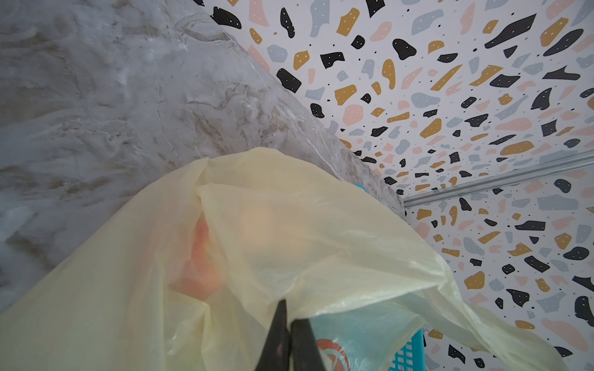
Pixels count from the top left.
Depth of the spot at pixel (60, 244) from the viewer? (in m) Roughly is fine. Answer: Around 0.17 m
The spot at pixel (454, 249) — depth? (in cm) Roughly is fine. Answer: Around 70 cm
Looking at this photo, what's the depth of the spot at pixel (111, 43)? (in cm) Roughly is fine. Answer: Around 23 cm
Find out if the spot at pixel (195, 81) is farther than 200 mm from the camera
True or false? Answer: True
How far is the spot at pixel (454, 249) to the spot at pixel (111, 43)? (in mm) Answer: Around 943 mm
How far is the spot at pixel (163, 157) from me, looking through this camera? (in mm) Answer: Around 240 mm
